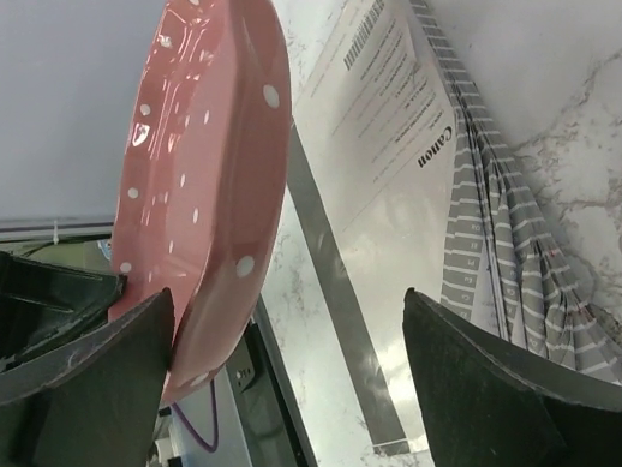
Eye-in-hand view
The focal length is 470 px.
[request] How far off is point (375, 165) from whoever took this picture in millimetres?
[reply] roughly 284 millimetres
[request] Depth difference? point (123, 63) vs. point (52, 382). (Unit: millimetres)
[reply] roughly 521 millimetres
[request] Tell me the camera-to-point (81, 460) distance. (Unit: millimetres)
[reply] roughly 81 millimetres
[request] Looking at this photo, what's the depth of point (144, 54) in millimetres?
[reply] roughly 600 millimetres
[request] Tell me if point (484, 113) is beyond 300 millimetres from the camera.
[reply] nope
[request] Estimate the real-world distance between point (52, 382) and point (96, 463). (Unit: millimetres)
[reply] roughly 21 millimetres
